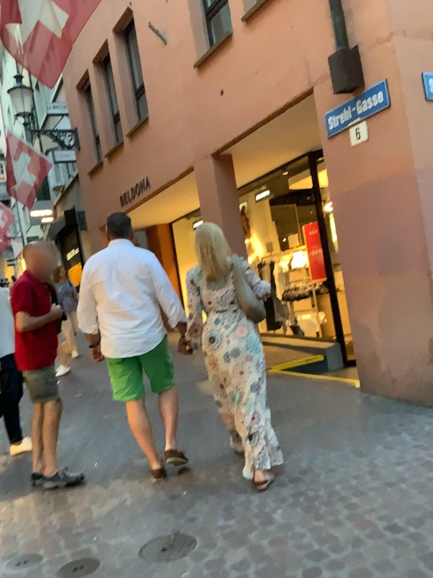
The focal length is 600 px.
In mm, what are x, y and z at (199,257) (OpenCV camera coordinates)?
(-106, -202, 3830)

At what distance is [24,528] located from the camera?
11.1 feet

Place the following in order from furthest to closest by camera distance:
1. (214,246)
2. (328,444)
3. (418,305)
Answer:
(418,305)
(328,444)
(214,246)

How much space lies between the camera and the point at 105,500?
3.65m

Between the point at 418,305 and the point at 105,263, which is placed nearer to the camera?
the point at 105,263

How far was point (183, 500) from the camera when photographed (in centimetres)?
348

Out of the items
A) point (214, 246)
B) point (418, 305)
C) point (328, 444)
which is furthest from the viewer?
point (418, 305)

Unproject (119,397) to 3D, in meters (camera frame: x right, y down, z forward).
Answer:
(-0.65, 0.72, 3.92)

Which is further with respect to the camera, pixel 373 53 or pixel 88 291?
pixel 373 53

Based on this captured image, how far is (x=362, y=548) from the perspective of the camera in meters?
2.62

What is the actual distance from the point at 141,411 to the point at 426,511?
187 centimetres

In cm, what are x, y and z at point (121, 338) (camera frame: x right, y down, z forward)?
(-61, 32, 379)

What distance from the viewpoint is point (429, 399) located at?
463 centimetres

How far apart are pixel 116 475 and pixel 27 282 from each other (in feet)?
4.85

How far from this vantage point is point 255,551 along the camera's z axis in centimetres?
274

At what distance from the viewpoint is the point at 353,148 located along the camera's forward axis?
480 cm

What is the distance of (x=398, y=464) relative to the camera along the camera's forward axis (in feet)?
11.7

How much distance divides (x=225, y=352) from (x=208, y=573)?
140 centimetres

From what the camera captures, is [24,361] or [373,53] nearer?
[24,361]

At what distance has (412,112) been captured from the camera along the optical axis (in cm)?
456

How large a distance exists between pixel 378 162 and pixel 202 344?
213 centimetres

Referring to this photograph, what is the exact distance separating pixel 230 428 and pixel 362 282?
6.53ft

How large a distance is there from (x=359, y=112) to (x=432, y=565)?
3361 mm
